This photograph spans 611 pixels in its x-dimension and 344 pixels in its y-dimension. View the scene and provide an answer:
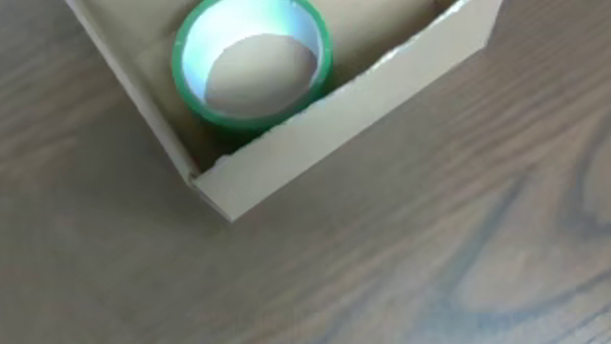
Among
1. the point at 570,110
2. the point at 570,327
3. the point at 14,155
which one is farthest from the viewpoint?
the point at 14,155

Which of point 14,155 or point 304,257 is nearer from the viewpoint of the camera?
point 304,257

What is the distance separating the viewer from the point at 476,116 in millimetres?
385

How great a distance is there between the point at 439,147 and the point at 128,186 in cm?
19.1

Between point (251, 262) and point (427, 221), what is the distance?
106 millimetres

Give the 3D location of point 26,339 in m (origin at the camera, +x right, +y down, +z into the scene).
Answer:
(-0.162, 0.097, 0.375)

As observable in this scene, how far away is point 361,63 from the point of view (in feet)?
1.317

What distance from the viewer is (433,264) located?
1.197ft

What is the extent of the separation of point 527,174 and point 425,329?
0.109 metres

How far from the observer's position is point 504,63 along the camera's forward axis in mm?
392

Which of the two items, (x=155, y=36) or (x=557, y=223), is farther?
(x=155, y=36)

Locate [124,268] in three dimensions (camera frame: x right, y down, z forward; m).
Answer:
(-0.107, 0.057, 0.381)

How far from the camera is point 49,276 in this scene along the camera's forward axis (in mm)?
383

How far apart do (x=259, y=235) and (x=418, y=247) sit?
0.306 feet

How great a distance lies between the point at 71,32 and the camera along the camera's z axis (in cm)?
42.5

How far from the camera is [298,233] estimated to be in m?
0.377

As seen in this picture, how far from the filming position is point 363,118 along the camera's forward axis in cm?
36.8

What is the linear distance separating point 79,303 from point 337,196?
6.46 inches

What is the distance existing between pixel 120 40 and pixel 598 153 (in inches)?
11.71

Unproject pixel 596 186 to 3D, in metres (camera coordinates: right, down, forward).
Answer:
(0.171, 0.009, 0.367)

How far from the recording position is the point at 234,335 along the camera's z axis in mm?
365

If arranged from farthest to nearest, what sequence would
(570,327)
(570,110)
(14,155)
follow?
1. (14,155)
2. (570,110)
3. (570,327)

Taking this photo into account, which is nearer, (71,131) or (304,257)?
(304,257)
